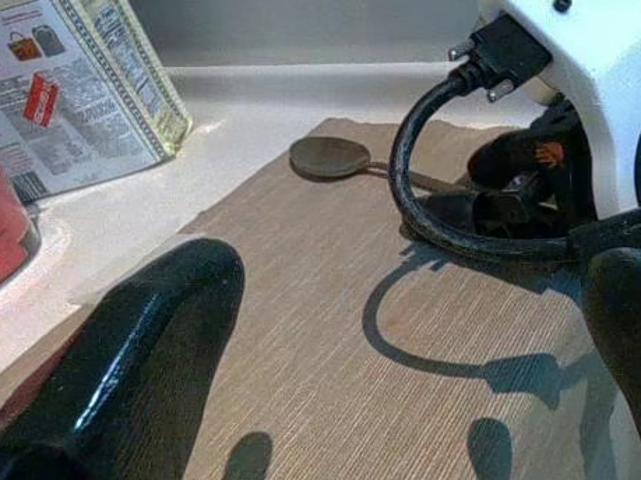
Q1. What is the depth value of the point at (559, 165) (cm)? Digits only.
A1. 17.8

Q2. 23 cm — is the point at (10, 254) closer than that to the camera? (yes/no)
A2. no

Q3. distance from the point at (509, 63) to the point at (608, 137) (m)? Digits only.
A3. 0.037

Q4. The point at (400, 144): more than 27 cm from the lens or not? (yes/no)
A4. no

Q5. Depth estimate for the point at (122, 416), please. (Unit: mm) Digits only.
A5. 65

